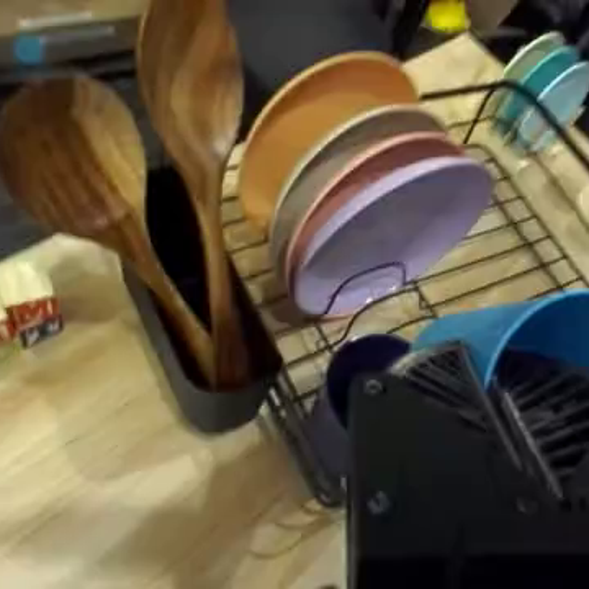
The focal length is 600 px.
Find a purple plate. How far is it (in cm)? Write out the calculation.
Location: (403, 221)
Opposite edges: (298, 307), (478, 162)
Size in pixels = √((478 − 298)² + (307 − 162)²) = 231 px
Actual size ≈ 16.9 cm
Distance from the camera = focal length × actual size / size in pixels = 600 × 16.9 / 231 = 43.9 cm
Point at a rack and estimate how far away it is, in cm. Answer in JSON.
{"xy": [509, 264], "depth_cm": 60.9}
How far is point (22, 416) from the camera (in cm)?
39.7
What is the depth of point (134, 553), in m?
0.378
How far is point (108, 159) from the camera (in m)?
0.293
